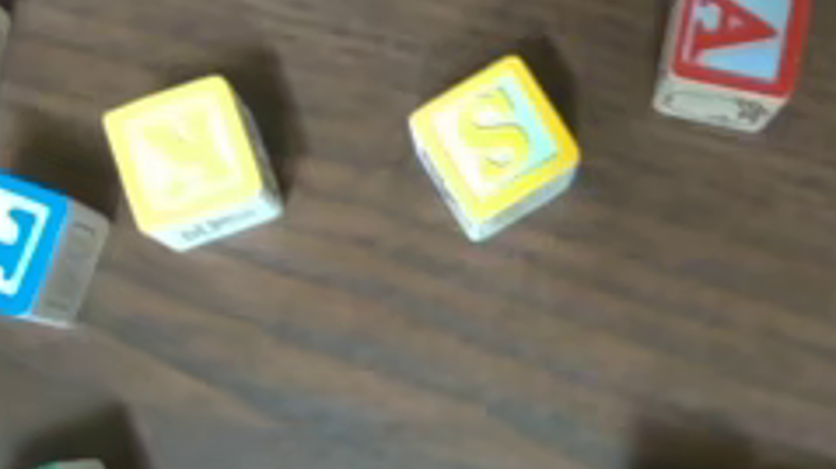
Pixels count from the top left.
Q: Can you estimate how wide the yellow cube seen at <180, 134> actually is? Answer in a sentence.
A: Edge to edge, the yellow cube seen at <180, 134> spans 3.2 cm.
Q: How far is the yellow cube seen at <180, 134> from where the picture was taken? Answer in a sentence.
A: The distance from the camera to the yellow cube seen at <180, 134> is 26.2 cm.
